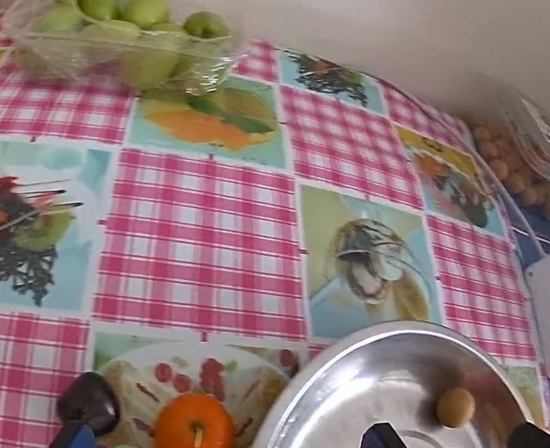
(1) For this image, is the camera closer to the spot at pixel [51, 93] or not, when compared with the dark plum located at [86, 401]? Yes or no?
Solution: No
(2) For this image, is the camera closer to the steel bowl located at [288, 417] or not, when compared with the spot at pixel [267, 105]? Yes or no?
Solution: Yes
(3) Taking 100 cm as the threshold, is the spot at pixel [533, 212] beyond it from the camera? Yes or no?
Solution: No
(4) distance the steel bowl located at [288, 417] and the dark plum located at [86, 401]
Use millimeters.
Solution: Roughly 92 mm
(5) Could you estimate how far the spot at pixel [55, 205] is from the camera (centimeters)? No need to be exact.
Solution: Roughly 22 cm
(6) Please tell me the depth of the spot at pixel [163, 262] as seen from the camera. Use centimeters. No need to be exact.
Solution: Roughly 23 cm
